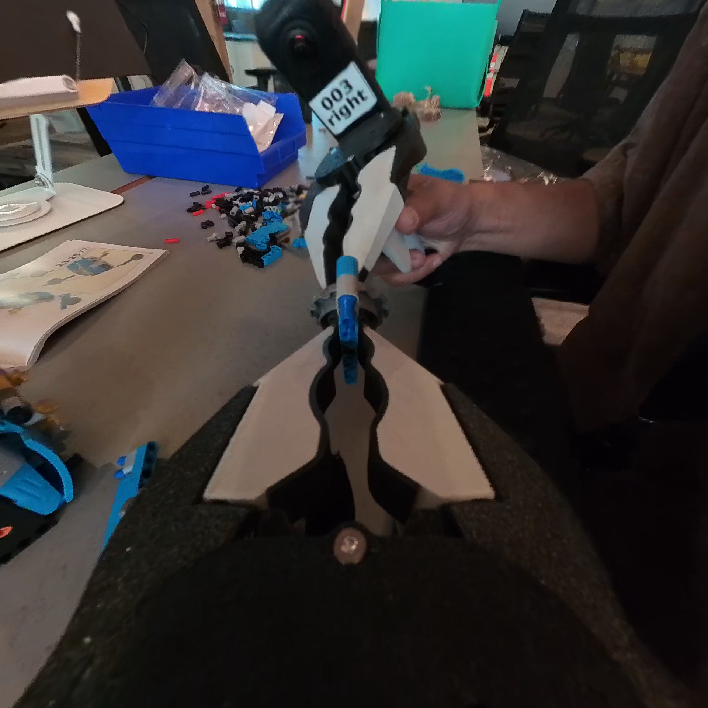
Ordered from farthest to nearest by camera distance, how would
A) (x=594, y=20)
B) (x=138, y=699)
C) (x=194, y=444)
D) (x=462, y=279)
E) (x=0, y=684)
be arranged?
(x=594, y=20), (x=462, y=279), (x=0, y=684), (x=194, y=444), (x=138, y=699)

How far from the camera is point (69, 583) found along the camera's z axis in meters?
0.146

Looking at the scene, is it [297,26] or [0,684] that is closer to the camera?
[0,684]

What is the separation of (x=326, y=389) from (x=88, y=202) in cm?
56.6

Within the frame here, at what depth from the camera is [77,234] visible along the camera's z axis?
0.382 metres

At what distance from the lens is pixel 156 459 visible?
0.187 metres

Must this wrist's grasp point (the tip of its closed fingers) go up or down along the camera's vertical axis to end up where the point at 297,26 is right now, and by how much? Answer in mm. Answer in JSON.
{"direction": "up", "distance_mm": 172}

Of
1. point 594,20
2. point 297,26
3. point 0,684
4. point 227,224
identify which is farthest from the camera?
point 594,20

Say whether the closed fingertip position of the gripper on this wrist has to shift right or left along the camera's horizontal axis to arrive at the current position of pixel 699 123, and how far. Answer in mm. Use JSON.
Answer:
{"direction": "right", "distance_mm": 218}

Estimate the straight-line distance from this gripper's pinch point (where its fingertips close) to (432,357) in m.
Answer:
0.102

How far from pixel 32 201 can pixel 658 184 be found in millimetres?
732

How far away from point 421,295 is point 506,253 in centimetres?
11.4

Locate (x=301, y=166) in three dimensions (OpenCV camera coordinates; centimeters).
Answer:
(-10.6, -37.5, 59.4)

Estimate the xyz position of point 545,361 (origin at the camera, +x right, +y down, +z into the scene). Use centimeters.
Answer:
(14.6, 0.6, 22.6)

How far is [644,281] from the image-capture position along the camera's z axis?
207 millimetres

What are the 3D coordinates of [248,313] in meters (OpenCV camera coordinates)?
(-0.102, -0.039, 0.287)

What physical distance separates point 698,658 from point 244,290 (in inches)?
14.88

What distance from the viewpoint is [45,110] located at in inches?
13.22

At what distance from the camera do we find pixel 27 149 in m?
2.161

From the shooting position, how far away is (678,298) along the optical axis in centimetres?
16.7

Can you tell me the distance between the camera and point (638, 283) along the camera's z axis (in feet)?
0.690

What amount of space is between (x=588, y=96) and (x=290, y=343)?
137.2 centimetres

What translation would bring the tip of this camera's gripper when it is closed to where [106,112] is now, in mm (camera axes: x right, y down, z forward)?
(-384, -361, 308)

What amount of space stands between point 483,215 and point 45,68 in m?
0.505

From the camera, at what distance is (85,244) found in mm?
361

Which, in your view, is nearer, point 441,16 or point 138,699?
point 138,699

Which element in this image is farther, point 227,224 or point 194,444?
point 227,224
